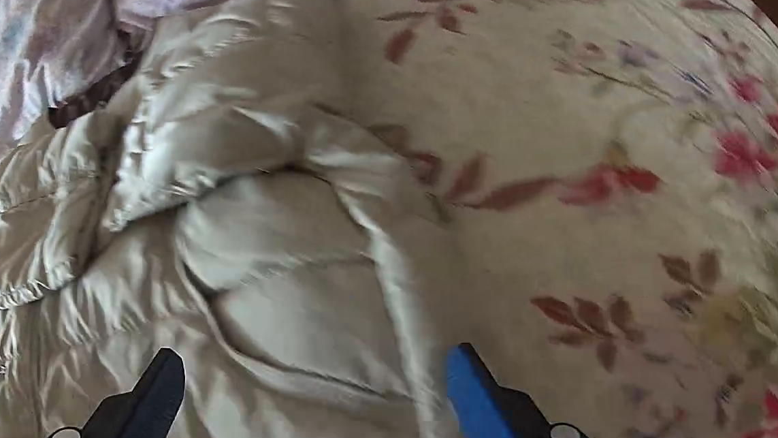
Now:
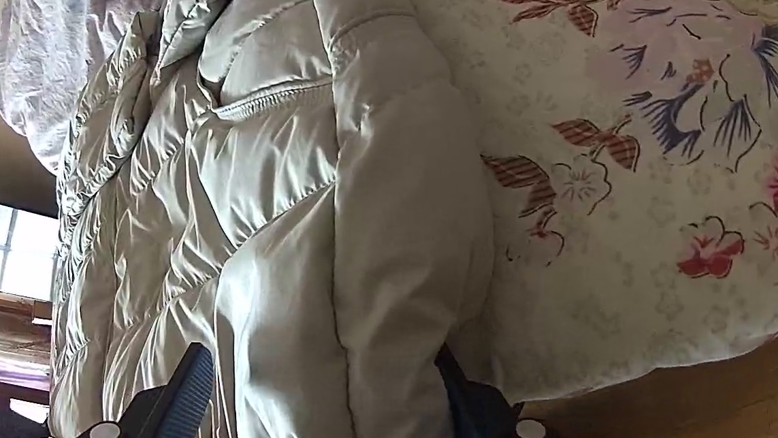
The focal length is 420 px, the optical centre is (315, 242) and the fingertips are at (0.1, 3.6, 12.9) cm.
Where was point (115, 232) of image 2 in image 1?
[41, 380]
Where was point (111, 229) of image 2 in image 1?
[34, 372]
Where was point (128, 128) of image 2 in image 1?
[71, 266]
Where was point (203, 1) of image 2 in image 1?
[208, 176]
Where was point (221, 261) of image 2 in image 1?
out of view
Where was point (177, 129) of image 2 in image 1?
[142, 308]
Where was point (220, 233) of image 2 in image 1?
out of view
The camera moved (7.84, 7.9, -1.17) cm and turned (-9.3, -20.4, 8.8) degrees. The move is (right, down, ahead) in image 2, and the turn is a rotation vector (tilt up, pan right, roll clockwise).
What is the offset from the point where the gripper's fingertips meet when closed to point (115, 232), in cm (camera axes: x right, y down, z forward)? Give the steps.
Same point in image 1: (41, 380)
Lens distortion: too large to triangulate
Estimated depth ≈ 31.2 cm
Right of the camera ≈ -16.2 cm
Down from the camera ≈ -0.8 cm
From the fingertips = (right, down, depth) − fingertips = (-16.2, -0.8, 31.2) − (0.1, 3.6, 12.9) = (-16.3, -4.4, 18.3) cm
Between the fingers? no
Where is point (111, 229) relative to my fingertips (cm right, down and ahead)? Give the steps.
Same point in image 1: (34, 372)
Lens distortion: too large to triangulate
Estimated depth ≈ 31.2 cm
Right of the camera ≈ -16.5 cm
Down from the camera ≈ -1.0 cm
From the fingertips = (right, down, depth) − fingertips = (-16.5, -1.0, 31.2) − (0.1, 3.6, 12.9) = (-16.6, -4.6, 18.3) cm
Between the fingers? no
